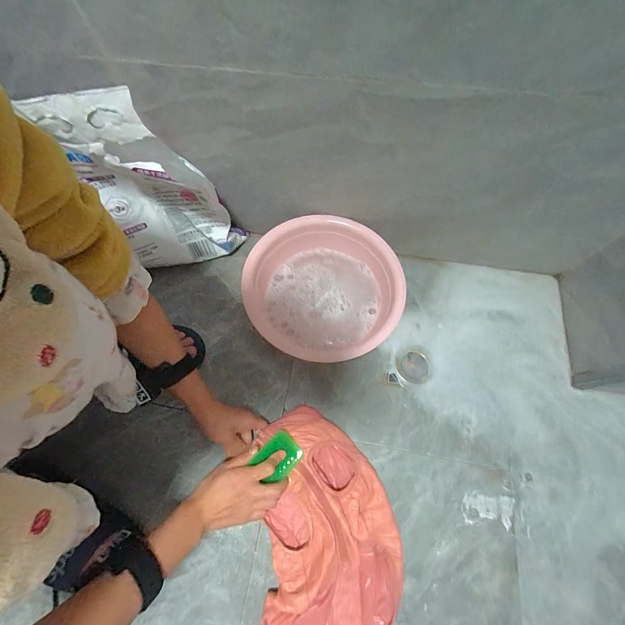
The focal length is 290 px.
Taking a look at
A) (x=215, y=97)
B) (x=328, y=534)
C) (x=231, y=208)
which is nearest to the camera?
(x=215, y=97)

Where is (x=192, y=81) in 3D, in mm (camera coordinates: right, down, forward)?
(-159, -307, 387)

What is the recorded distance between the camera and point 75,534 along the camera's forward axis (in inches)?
11.72

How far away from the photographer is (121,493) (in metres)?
0.473

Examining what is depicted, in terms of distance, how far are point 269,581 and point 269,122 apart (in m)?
0.669

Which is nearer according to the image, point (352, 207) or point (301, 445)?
point (301, 445)

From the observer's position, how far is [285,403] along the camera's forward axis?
21.10 inches

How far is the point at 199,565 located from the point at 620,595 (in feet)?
2.064

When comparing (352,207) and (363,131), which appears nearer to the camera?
(363,131)

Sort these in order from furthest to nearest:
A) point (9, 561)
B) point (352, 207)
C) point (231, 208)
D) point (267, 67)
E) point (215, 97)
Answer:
point (231, 208) > point (352, 207) > point (215, 97) > point (267, 67) > point (9, 561)

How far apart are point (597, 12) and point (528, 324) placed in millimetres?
473

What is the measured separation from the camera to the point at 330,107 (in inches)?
15.25

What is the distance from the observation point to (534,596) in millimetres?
427

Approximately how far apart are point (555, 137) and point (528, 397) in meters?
0.420

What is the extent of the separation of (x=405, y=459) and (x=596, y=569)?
31.3 cm

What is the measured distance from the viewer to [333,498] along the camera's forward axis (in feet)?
1.470

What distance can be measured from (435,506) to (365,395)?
20.2 cm

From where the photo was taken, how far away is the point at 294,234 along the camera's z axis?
0.584 metres

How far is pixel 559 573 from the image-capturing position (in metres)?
0.439

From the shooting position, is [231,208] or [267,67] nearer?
[267,67]

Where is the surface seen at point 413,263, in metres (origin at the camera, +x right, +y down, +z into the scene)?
(0.220, -0.108, 0.635)

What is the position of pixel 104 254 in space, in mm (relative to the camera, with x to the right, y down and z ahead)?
(-203, -56, 284)

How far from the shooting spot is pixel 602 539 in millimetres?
454
